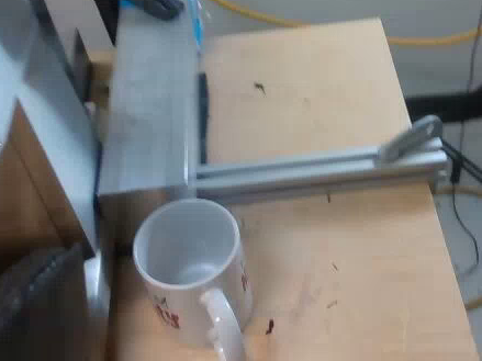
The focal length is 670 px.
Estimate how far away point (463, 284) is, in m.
1.420
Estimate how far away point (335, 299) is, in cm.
57.2
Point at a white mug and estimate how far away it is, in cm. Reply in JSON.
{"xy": [189, 252], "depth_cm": 56.7}
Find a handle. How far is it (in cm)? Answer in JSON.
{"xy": [225, 335], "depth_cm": 48.0}
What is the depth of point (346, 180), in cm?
64.4
